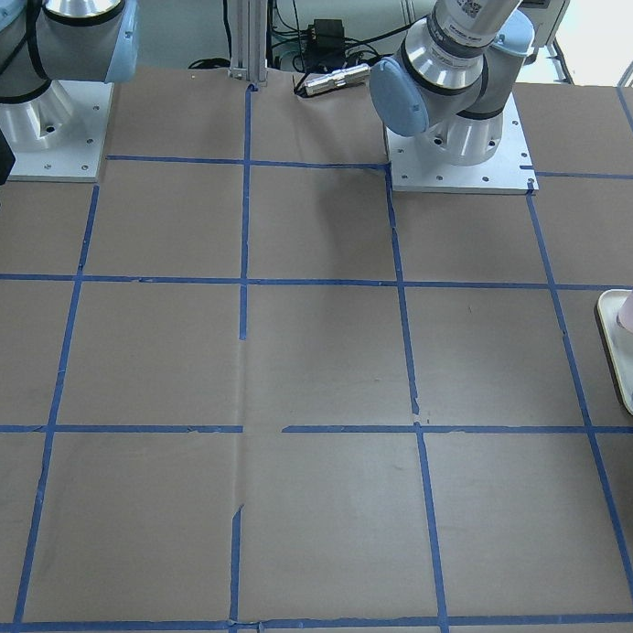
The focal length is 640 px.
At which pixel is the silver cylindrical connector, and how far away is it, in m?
(339, 77), 1.176 m
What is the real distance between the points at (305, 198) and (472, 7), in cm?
38.7
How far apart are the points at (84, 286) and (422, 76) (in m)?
0.57
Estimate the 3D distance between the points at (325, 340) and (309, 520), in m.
0.26
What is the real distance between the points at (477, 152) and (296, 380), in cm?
52.2
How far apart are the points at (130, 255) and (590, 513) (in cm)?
74.6
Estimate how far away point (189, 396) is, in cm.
87.1
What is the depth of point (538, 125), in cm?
116.7
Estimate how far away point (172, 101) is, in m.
1.15
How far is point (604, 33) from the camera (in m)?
2.62
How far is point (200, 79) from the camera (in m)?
1.18
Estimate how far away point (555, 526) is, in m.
0.81
